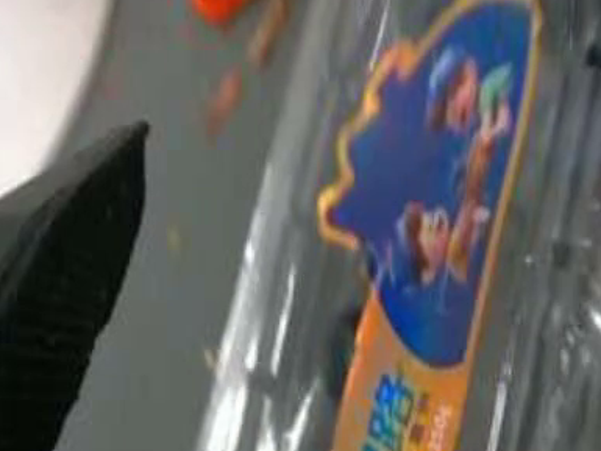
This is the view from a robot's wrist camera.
The camera sees point (264, 406) at a depth of 21.0 centimeters.
Measured in 3D, the distance from point (164, 353) to point (35, 236) is 20.4 centimeters.
The image puts point (27, 85) at a depth of 38.3 centimeters.
Point (35, 236) and point (166, 334) differ in depth, and the closer of them is point (35, 236).
From the viewpoint of this photo, point (194, 206) is 30.9 centimeters away.
